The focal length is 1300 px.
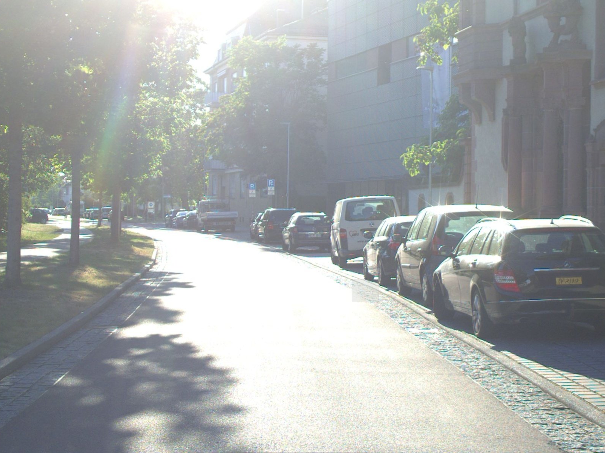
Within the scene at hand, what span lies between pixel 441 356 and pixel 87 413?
520 cm

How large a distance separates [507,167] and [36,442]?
30.6 metres

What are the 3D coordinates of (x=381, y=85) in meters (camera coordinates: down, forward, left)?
(-8.48, 78.04, -4.76)

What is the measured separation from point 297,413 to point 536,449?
1.91m

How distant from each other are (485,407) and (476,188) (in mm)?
37312

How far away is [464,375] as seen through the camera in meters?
12.3

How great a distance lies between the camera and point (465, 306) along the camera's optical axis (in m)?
17.6

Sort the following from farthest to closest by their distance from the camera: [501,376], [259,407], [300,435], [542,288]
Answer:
1. [542,288]
2. [501,376]
3. [259,407]
4. [300,435]

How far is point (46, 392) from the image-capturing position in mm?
10871

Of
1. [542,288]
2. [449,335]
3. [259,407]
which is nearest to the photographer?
[259,407]

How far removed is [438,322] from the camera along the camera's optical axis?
60.0 feet

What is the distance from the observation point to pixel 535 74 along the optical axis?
34.1 metres

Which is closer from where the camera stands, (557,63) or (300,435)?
(300,435)

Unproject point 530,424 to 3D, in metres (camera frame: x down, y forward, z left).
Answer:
(1.43, 9.42, -1.65)

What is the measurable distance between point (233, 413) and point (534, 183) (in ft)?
85.4

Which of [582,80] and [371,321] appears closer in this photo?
[371,321]

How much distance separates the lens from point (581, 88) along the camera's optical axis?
30.8m

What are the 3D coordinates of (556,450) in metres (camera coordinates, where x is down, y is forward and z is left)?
(1.45, 8.47, -1.66)

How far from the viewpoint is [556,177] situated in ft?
104

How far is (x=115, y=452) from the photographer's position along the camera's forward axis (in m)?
7.97

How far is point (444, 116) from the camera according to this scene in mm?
57604

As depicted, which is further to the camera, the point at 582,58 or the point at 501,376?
the point at 582,58

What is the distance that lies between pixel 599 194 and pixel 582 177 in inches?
24.2
